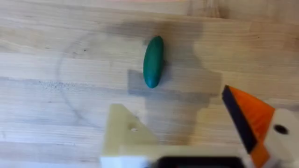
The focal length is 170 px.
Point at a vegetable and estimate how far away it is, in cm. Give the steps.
Location: (153, 61)
Opposite edges: (149, 87), (158, 36)
Size in the image = √((158 − 149)² + (87 − 36)²) = 52 px
Actual size ≈ 8.9 cm
Depth = focal length × actual size ÷ size in the image = 170 × 8.9 ÷ 52 = 29.1 cm
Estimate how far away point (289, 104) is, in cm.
33.5
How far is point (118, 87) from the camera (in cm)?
32.7
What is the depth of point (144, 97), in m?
0.332
